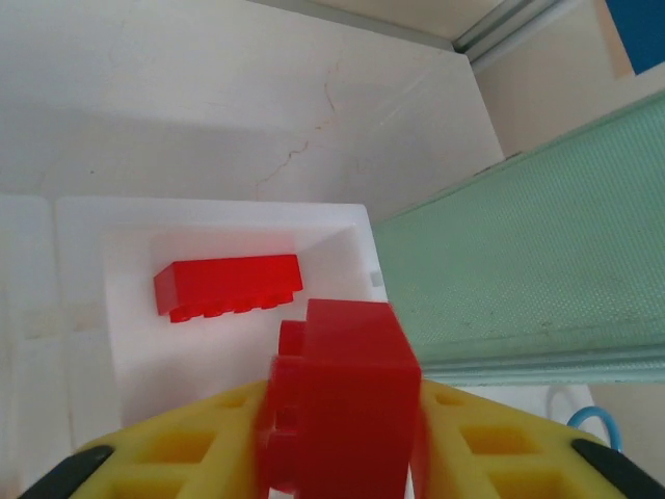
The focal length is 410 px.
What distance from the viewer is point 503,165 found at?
0.555ft

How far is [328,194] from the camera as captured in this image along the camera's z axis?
28.4 centimetres

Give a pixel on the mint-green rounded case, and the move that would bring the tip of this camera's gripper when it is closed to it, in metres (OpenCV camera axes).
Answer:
(530, 250), offset (0.079, -0.034, 0.073)

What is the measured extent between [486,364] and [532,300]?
0.119 feet

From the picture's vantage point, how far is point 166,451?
7.0 cm

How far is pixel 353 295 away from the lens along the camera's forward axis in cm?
18.6

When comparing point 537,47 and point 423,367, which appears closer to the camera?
point 423,367

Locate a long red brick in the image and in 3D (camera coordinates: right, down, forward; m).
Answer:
(229, 286), at (-0.047, 0.017, 0.187)

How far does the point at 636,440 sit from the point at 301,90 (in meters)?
0.53

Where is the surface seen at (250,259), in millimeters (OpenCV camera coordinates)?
(-39, 5, 196)

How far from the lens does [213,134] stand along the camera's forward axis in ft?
0.80

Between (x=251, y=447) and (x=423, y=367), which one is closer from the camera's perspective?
(x=251, y=447)

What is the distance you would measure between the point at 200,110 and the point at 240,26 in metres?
0.09

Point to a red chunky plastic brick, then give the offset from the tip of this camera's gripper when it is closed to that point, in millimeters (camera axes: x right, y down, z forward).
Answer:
[338, 400], offset (-1, -8, -21)

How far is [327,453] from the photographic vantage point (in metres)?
0.07

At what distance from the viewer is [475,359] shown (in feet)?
0.62

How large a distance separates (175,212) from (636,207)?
0.16 metres

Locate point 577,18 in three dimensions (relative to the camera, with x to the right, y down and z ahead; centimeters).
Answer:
(26.7, -25.3, 44.2)

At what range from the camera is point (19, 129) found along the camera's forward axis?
18.4cm

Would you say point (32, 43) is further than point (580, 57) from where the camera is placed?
No
